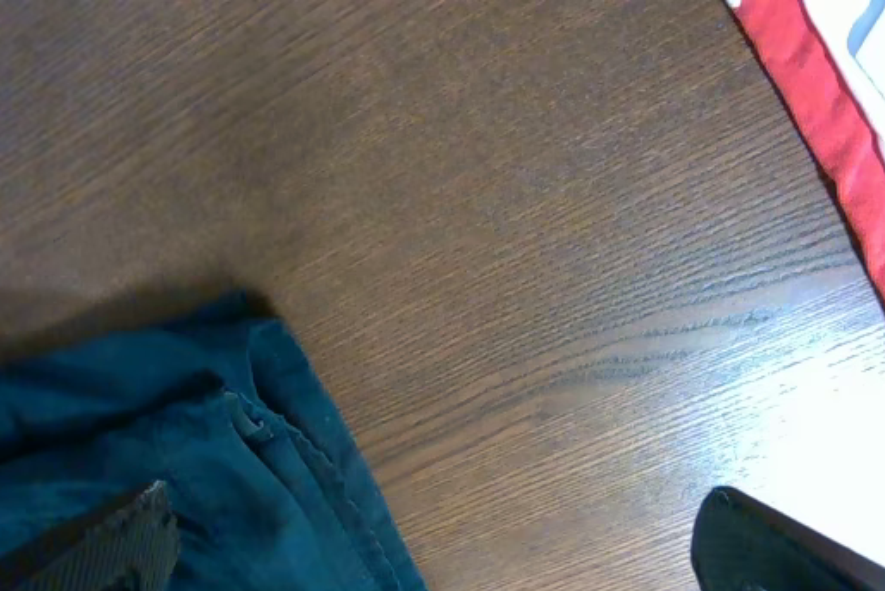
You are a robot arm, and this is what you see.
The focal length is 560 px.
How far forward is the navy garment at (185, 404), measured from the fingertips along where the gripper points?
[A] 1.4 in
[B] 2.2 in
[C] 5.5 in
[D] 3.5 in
[C]
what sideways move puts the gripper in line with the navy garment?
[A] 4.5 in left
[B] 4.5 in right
[A]
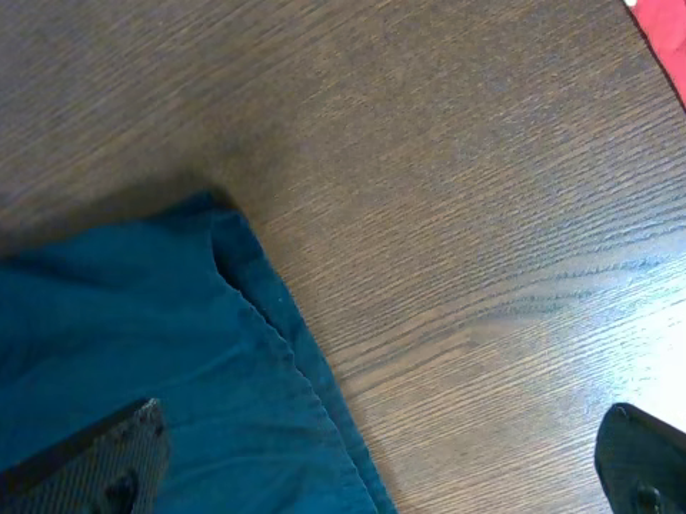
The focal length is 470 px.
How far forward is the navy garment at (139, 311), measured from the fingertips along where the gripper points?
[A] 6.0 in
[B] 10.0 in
[A]
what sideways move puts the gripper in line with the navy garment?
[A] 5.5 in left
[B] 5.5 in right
[A]
